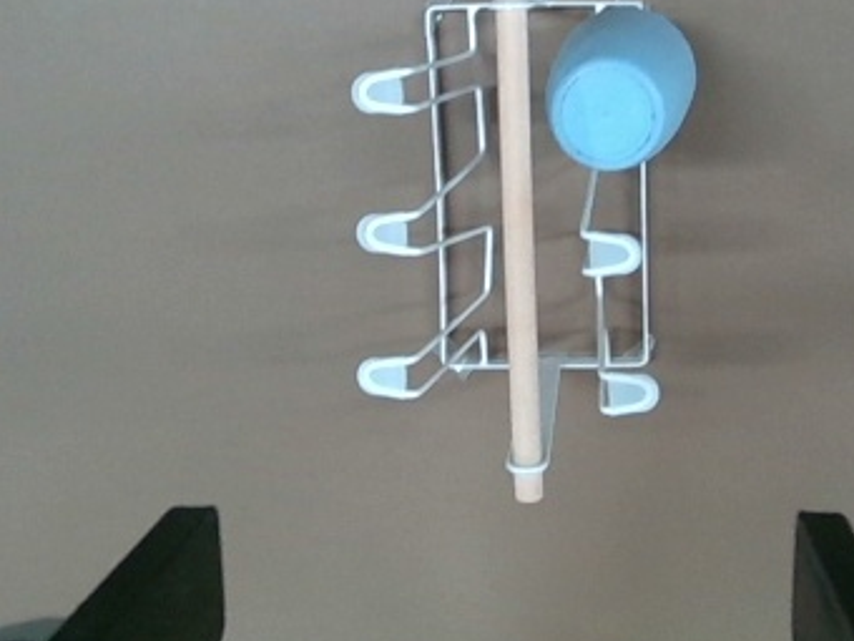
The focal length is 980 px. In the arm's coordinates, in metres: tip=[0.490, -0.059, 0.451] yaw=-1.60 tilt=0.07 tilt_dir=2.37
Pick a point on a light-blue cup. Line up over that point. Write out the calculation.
Light-blue cup: at (624, 66)
Where the gripper would land: (584, 202)
Gap right in the picture ≈ 0.024 m
Gap up in the picture ≈ 0.083 m
Picture right, in the arm's axes = (cos(yaw), sin(yaw)) = (cos(-1.60), sin(-1.60)) = (-0.029, -1.000)
Picture up, in the arm's axes = (-sin(yaw), cos(yaw)) = (1.000, -0.029)
Move = gap right × picture right + gap up × picture up = 0.024 × (-0.029, -1.000) + 0.083 × (1.000, -0.029) = (0.082, -0.026) m
Goal = tip + move = (0.490, -0.059) + (0.082, -0.026) = (0.572, -0.085) m
Distance to move = √(0.082² + (-0.026)²) = 0.086 m
Lined up before moving (within 0.02 m)? 0.086 ≥ 0.02, so no
